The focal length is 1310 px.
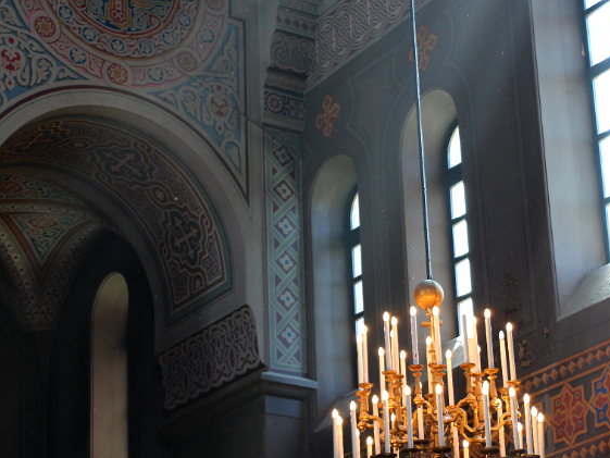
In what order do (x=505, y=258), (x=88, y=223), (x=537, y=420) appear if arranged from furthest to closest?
(x=88, y=223)
(x=505, y=258)
(x=537, y=420)

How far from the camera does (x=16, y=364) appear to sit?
12.7m

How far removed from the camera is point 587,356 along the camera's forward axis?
281 inches

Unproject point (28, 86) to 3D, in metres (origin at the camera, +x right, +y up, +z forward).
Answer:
(-1.90, 0.98, 8.97)

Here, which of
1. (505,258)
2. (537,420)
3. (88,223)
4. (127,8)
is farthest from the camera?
(88,223)

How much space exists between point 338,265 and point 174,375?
61.4 inches

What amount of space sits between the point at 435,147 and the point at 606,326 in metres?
2.42

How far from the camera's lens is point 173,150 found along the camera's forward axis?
968 centimetres

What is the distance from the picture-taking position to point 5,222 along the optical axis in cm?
1202

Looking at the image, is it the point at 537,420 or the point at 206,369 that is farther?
the point at 206,369

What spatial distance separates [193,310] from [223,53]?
1.97m

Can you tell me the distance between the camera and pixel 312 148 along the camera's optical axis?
10.0 meters

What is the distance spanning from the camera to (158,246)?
407 inches

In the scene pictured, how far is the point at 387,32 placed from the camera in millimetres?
9377

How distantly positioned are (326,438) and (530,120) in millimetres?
2682

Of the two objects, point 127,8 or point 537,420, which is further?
point 127,8

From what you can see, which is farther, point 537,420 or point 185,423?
point 185,423

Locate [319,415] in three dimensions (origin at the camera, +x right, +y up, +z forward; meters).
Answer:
(0.10, -1.33, 9.39)

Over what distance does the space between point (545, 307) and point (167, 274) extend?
145 inches

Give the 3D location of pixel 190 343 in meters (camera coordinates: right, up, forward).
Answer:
(-0.87, -0.87, 9.98)

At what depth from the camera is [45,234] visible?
40.2 feet

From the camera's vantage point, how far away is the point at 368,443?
5980 mm

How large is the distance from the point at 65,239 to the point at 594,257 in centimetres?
612
